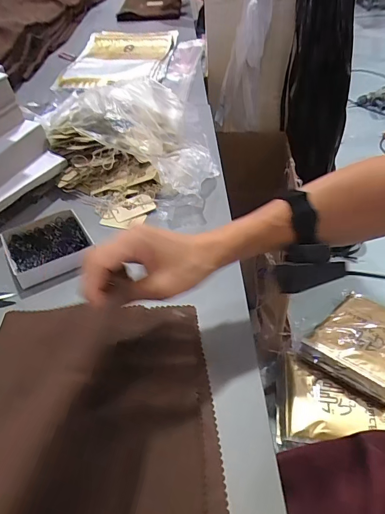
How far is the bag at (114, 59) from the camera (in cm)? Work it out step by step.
Edge pixels: (54, 82), (166, 69)
Physical span ≈ 30.9 cm
Apparent span = √((166 - 54)² + (82 - 69)²) = 113 px
Focal length ≈ 390 px
Distance from the camera = focal length · physical span / apparent span = 390 · 30.9 / 113 = 106.6 cm
